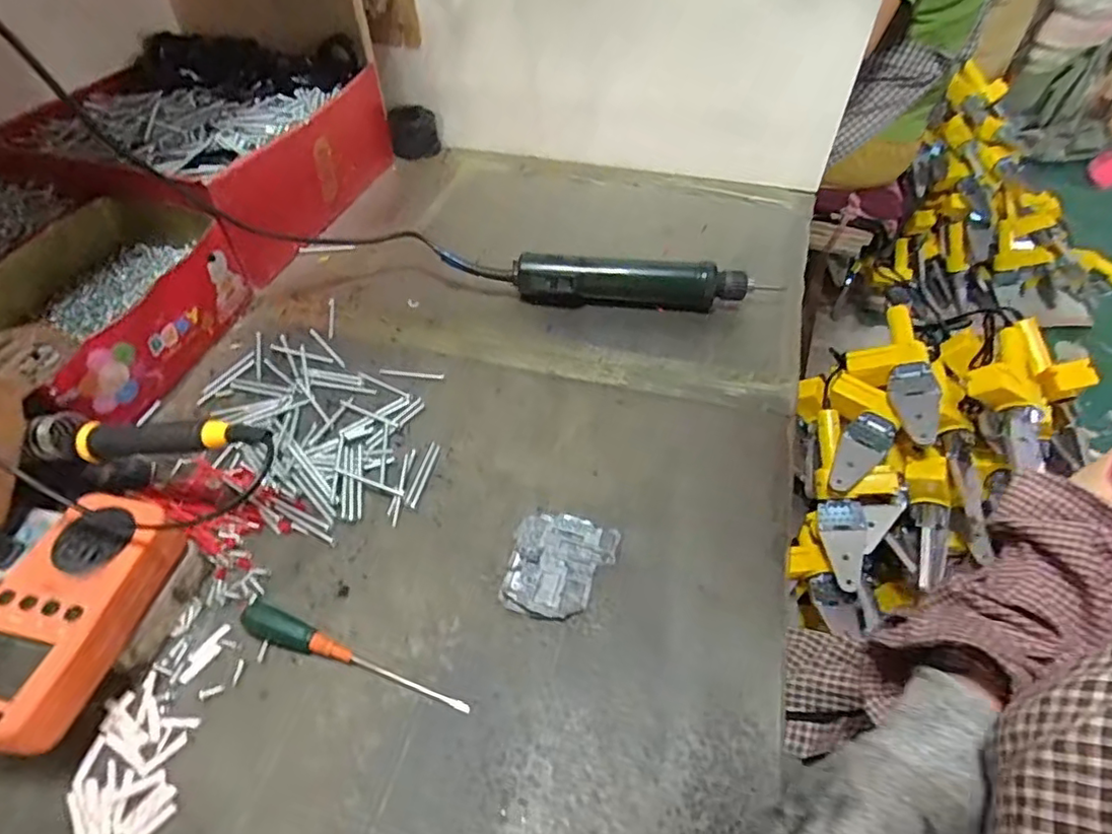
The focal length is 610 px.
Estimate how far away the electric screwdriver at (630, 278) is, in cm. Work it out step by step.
Edge pixels: (511, 275), (780, 291)
Actual span across the line of sight ≈ 25.3 cm
Apparent span = √((780 − 511)² + (291 − 275)²) = 269 px
Distance from the camera = focal length × actual span / apparent span = 610 × 25.3 / 269 = 57.4 cm
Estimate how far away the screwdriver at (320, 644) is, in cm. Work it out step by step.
Edge pixels: (249, 604), (467, 714)
Actual span across the line of sight ≈ 14.4 cm
Apparent span = √((467 − 249)² + (714 − 604)²) = 244 px
Distance from the camera = focal length × actual span / apparent span = 610 × 14.4 / 244 = 36.0 cm
